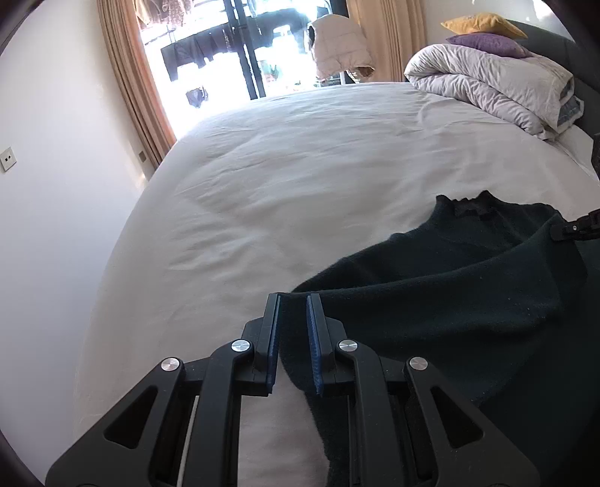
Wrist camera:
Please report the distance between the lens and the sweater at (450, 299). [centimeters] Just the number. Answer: 14.6
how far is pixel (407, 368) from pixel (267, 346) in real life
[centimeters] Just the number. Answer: 5.0
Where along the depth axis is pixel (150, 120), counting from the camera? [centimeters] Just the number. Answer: 125.3
